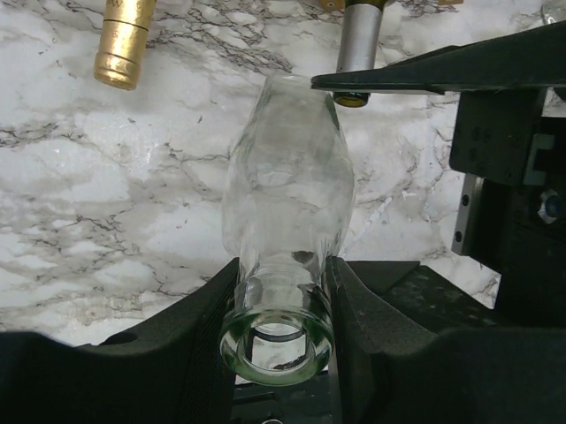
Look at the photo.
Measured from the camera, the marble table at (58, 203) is 12.3 in away.
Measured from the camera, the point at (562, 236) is 5.6 in away.
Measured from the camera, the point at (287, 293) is 4.7 in away.
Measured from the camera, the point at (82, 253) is 12.5 in away.
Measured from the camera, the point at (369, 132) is 15.0 in away.
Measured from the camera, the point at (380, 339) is 2.7 in away.
